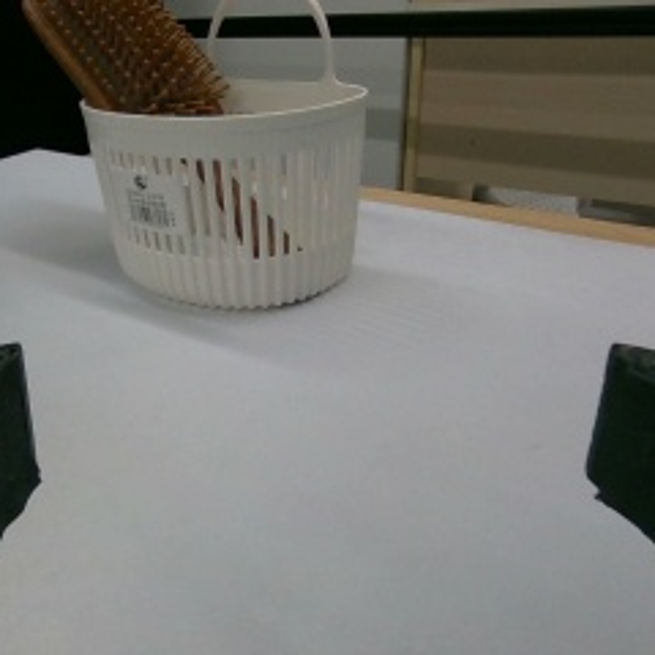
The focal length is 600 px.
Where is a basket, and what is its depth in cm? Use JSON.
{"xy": [230, 186], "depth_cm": 27.9}
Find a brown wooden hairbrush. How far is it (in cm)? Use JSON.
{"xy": [121, 47], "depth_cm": 32.4}
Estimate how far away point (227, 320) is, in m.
0.310
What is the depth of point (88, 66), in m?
0.320
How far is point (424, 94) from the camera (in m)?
1.417
